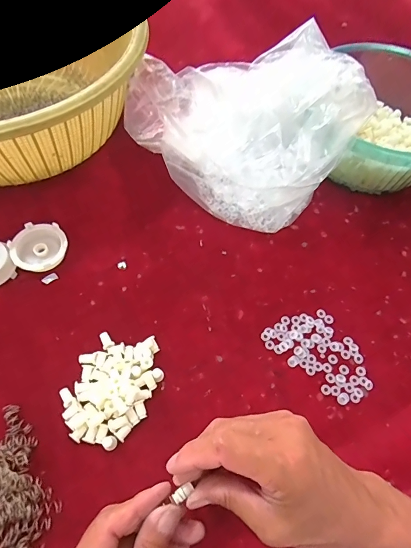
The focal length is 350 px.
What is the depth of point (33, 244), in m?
0.385
